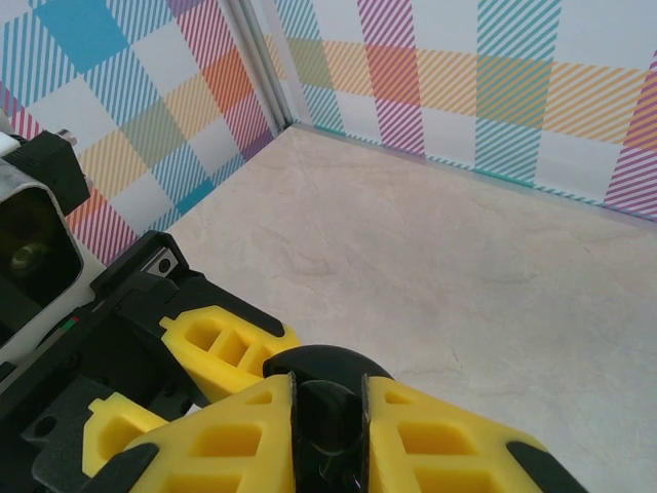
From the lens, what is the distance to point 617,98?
421 millimetres

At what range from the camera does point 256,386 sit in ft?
0.27

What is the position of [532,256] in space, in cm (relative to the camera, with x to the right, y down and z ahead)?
(24.9, 1.0, 47.9)

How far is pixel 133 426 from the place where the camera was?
110 millimetres

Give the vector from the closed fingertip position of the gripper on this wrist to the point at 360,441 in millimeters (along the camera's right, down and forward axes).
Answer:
(6, 6, -8)

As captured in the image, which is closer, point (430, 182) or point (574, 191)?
point (574, 191)

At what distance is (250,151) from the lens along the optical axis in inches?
33.52

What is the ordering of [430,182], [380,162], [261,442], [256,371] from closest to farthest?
[261,442]
[256,371]
[430,182]
[380,162]

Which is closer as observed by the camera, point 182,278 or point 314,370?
point 314,370

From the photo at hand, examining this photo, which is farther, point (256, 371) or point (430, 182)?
point (430, 182)

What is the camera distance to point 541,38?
0.43 m

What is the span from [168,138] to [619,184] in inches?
26.67

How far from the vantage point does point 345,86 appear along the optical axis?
0.68 meters

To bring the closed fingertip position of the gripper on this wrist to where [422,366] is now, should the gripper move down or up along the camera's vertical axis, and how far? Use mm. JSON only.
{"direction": "down", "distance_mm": 90}

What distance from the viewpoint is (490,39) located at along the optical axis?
466mm

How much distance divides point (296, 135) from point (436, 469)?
0.78 metres

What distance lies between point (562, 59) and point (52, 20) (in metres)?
0.63

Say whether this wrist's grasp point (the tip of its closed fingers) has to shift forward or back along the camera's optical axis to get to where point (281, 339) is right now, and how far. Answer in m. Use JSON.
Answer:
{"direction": "forward", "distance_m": 0.038}

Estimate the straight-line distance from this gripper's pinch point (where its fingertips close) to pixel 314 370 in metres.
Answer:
0.01

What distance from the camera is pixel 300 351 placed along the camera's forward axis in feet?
0.37

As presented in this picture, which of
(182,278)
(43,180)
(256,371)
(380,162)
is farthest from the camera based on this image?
(380,162)

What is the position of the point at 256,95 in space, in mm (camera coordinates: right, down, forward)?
(-136, -307, 808)

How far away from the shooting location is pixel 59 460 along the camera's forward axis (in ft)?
0.34

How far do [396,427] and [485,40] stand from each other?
519mm

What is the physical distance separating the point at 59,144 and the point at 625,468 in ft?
1.44

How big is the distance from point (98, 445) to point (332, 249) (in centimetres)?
47.3

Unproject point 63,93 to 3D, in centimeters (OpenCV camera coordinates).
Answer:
(-36.8, -21.8, 56.5)
